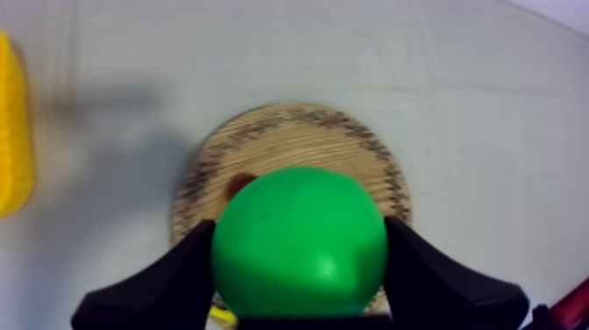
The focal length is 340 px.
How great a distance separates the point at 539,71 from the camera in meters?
0.62

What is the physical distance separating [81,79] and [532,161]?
0.81m

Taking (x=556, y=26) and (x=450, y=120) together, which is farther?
(x=556, y=26)

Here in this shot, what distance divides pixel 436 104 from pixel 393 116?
0.09 m

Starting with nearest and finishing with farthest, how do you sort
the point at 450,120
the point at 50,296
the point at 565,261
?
the point at 50,296
the point at 450,120
the point at 565,261

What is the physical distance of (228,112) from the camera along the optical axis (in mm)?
420

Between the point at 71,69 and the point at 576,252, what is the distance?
113.3 centimetres

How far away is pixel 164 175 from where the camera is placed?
397mm

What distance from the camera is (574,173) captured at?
2.111 feet

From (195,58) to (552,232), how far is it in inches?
31.68

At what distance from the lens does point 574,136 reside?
652 mm

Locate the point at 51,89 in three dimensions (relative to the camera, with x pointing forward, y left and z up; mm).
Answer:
(356, 322, 103)

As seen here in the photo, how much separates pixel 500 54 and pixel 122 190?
2.353 feet

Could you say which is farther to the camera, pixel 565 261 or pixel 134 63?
pixel 565 261

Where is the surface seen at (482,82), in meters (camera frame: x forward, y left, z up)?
(0.549, -0.353, 0.160)

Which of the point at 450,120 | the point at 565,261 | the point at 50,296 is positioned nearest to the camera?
the point at 50,296

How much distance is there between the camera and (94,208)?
36.9 centimetres

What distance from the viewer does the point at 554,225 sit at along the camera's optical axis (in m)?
0.61

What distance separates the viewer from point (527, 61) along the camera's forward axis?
603mm

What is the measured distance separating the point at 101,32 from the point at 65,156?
0.564ft

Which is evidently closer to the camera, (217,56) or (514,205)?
(217,56)

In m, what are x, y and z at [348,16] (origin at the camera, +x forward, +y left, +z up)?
(0.476, -0.083, 0.230)

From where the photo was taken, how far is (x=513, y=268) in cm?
55.7
